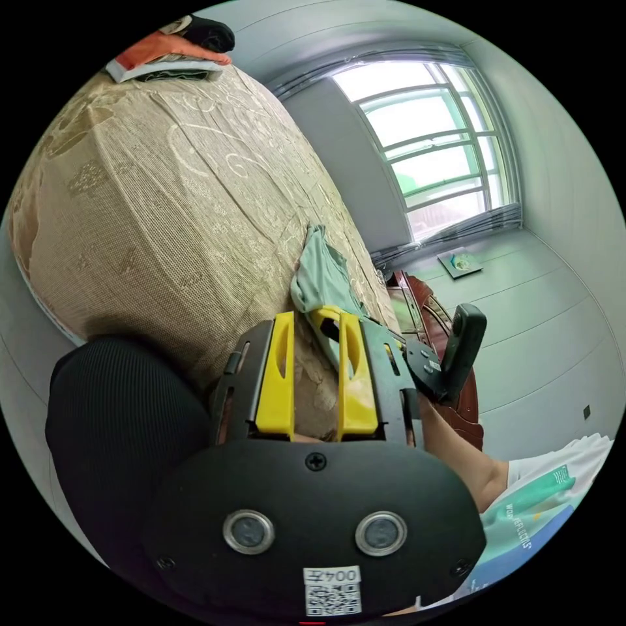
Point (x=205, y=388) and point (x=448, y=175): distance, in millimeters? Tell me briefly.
Point (x=205, y=388) and point (x=448, y=175) sit about 3304 millimeters from each other.

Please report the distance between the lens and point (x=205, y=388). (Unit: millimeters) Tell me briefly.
The distance from the camera to point (x=205, y=388) is 158 millimeters.

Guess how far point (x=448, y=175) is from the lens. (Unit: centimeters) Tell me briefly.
Point (x=448, y=175) appears at a camera distance of 171.3 centimeters.

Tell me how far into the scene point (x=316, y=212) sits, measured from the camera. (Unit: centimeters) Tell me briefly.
From where the picture was taken, point (x=316, y=212) is about 59.2 centimeters away.

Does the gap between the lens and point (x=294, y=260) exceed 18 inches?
no

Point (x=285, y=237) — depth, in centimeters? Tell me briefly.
In this image, the depth of point (x=285, y=237) is roughly 32.0 centimeters.

